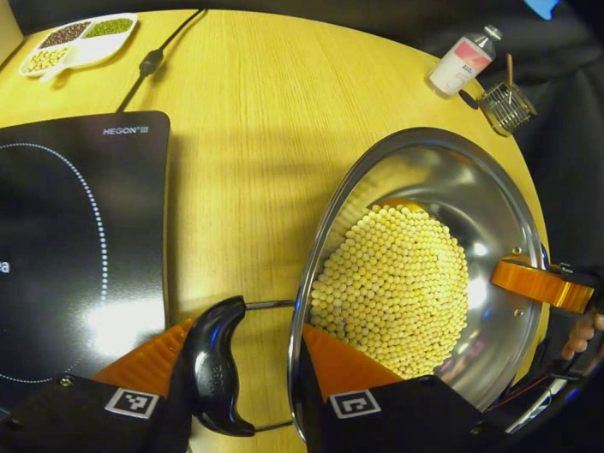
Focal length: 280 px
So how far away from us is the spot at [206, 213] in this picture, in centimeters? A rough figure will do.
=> Roughly 18 centimeters
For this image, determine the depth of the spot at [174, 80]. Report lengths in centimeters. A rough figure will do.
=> Roughly 20 centimeters
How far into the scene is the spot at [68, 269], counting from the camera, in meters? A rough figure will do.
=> Roughly 0.11 meters
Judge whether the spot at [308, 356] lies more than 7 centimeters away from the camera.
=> Yep
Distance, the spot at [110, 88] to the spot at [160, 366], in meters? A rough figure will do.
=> Roughly 0.26 meters
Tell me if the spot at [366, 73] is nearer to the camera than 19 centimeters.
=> Nope
